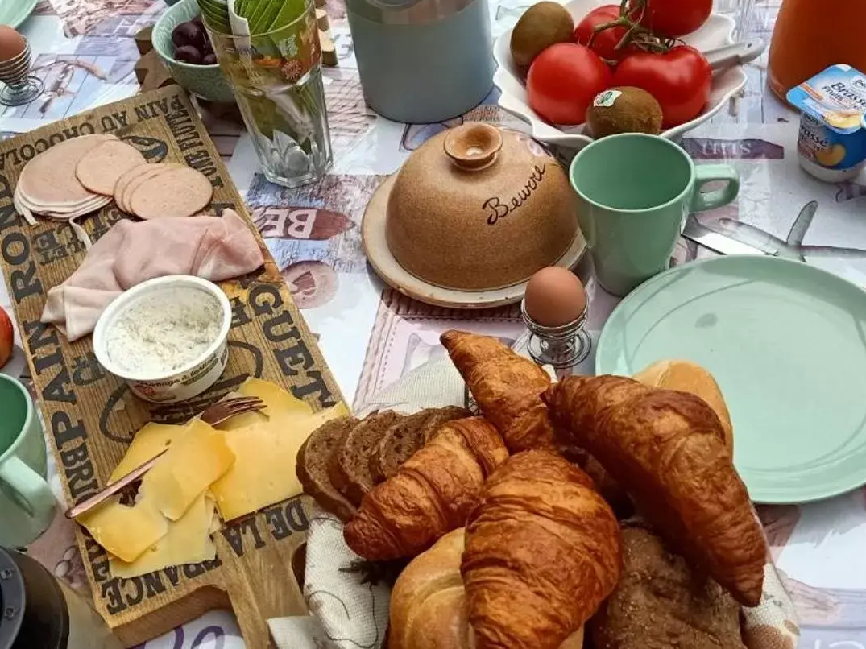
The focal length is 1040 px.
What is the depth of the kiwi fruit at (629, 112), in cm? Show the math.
Endpoints: (585, 116), (662, 111)
Actual size ≈ 7.3 cm
Size in the image = √((662 - 585)² + (116 - 111)²) = 77 px
Depth = focal length × actual size / size in the image = 1040 × 7.3 / 77 = 98.6 cm
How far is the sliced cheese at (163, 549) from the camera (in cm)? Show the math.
Endpoints: (115, 577), (214, 505)
Actual size ≈ 9.3 cm
Size in the image = √((214 - 115)² + (577 - 505)²) = 122 px
Depth = focal length × actual size / size in the image = 1040 × 9.3 / 122 = 79.3 cm
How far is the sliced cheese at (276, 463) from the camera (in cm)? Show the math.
Endpoints: (222, 518), (344, 411)
Actual size ≈ 13.0 cm
Size in the image = √((344 - 222)² + (518 - 411)²) = 162 px
Depth = focal length × actual size / size in the image = 1040 × 13.0 / 162 = 83.5 cm
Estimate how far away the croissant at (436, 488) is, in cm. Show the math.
Endpoints: (359, 557), (499, 435)
Actual size ≈ 11.6 cm
Size in the image = √((499 - 359)² + (557 - 435)²) = 186 px
Depth = focal length × actual size / size in the image = 1040 × 11.6 / 186 = 64.9 cm
